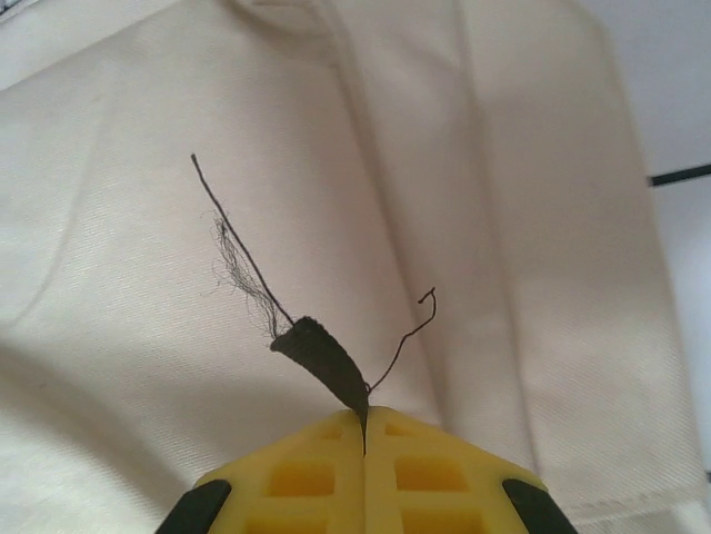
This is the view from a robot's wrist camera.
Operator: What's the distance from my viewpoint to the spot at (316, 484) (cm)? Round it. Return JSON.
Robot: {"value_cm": 7}
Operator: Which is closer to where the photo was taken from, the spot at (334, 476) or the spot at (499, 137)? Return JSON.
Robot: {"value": "spot at (334, 476)"}
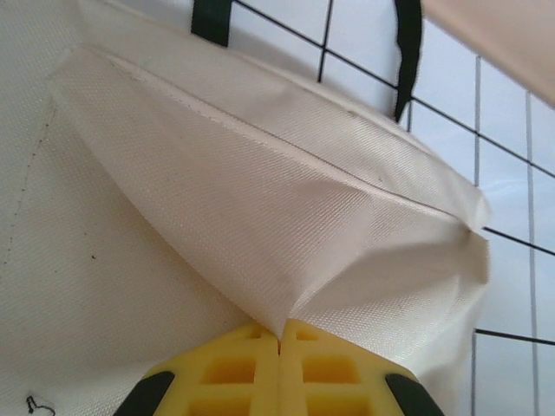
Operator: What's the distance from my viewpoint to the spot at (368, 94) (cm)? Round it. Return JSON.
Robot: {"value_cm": 29}
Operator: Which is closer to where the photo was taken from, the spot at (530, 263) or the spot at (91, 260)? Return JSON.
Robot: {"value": "spot at (91, 260)"}
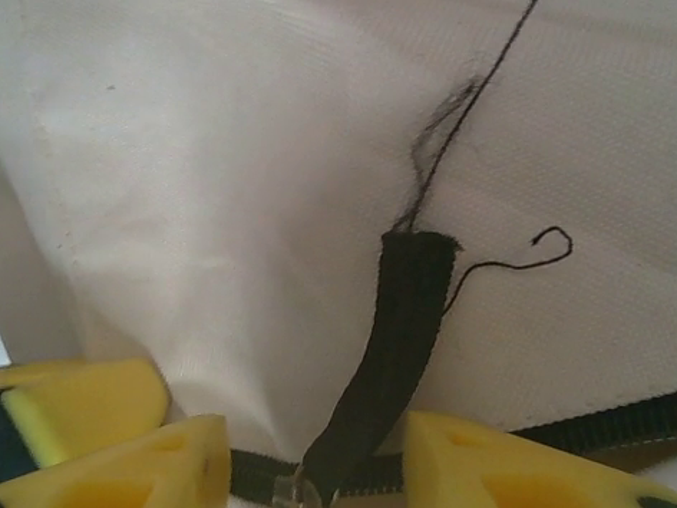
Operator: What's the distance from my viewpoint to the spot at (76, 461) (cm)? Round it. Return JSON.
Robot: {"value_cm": 7}
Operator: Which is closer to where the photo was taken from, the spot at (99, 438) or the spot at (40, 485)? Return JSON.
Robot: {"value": "spot at (40, 485)"}
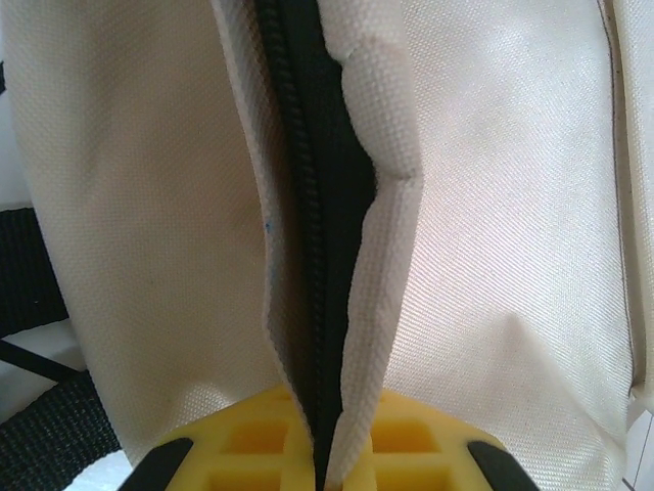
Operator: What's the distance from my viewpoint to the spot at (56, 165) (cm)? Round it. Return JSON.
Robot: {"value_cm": 9}
